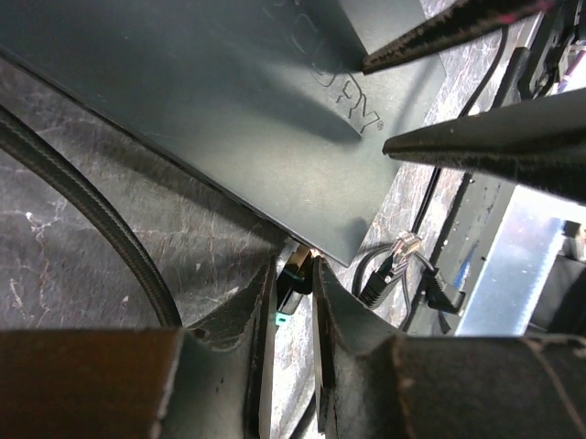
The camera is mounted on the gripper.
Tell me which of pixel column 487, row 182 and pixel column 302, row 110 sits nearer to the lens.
pixel column 302, row 110
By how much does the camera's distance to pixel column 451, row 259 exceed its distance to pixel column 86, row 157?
approximately 8.2 in
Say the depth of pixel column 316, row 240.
approximately 5.2 in
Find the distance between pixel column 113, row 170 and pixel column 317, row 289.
approximately 2.7 in
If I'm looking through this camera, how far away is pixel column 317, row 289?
approximately 4.4 in
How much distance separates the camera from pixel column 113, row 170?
approximately 3.9 in
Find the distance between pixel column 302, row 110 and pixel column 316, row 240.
approximately 1.9 in
